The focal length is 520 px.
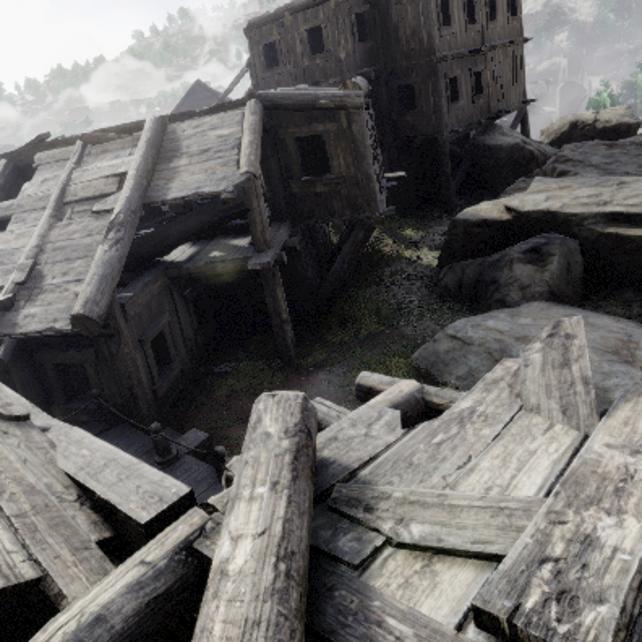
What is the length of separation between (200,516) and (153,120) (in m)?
11.1

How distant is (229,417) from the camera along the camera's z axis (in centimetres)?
1038

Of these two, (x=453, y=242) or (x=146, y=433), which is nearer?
(x=146, y=433)

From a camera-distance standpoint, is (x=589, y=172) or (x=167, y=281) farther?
(x=589, y=172)

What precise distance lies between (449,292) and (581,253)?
309cm

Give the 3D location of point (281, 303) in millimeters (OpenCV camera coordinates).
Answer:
(-924, -386, 11467)

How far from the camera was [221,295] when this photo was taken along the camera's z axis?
13.9 meters

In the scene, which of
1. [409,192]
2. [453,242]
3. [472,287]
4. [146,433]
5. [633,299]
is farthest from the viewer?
[409,192]

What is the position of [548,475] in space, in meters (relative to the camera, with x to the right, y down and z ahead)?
(1.36, 0.93, 3.30)

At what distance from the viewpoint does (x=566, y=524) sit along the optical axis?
105 inches

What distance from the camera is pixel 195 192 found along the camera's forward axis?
10275 mm

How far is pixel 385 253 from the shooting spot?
17551 millimetres

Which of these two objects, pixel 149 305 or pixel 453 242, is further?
pixel 453 242

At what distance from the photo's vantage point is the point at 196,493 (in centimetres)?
787

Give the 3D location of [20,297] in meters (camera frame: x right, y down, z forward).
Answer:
(-5.85, -0.46, 9.50)

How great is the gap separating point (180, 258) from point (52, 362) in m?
3.69

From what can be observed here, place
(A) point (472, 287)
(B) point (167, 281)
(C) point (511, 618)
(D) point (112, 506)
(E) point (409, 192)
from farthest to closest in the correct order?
(E) point (409, 192) > (A) point (472, 287) > (B) point (167, 281) > (D) point (112, 506) > (C) point (511, 618)

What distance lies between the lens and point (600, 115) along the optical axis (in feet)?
94.5

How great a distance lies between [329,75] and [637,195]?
11.7 meters

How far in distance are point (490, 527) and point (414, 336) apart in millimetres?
9688

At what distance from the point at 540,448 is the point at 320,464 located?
4.82 ft

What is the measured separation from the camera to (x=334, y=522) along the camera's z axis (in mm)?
2862

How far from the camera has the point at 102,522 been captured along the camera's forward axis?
10.9ft
